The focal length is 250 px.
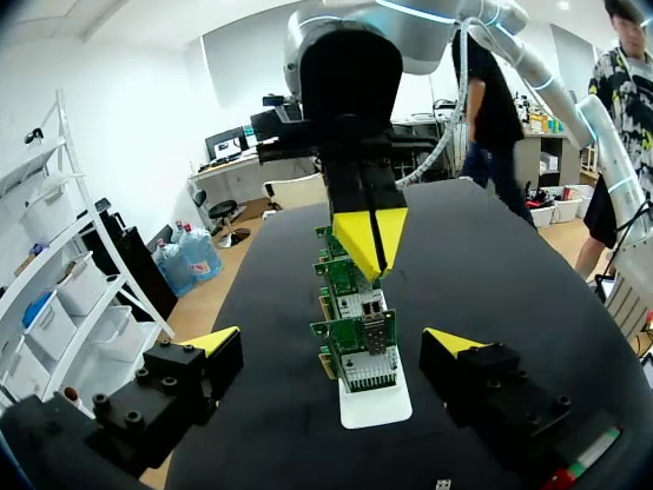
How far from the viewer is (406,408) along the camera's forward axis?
0.741 ft

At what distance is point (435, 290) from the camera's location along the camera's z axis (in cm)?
37.2

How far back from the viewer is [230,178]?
307.9cm

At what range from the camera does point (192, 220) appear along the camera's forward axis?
250.4 cm

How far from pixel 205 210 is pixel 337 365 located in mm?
2865

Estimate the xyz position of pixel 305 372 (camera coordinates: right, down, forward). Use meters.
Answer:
(-0.028, 0.171, 0.300)

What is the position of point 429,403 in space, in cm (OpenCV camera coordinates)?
(11.7, 18.2, 22.4)

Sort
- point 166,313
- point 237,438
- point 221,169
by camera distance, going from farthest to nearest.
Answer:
point 221,169 > point 166,313 > point 237,438

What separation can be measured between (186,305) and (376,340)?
6.219 feet

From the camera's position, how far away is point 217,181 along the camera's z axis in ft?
9.974

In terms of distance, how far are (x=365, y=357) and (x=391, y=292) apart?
8.30 inches

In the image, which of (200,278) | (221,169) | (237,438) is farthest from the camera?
(221,169)

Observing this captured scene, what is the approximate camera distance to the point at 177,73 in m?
2.143

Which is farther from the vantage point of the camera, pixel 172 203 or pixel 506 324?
pixel 172 203

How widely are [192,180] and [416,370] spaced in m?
2.892

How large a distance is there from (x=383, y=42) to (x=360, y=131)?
67 mm

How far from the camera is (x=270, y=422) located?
242 millimetres

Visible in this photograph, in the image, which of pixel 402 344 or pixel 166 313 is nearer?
pixel 402 344

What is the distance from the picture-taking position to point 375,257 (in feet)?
0.446

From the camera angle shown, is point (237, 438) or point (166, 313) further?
point (166, 313)

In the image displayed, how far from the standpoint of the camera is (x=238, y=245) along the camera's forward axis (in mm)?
2334

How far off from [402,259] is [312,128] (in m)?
0.355

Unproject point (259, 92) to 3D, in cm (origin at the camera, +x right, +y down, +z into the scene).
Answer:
(-83.7, -189.5, 259.0)
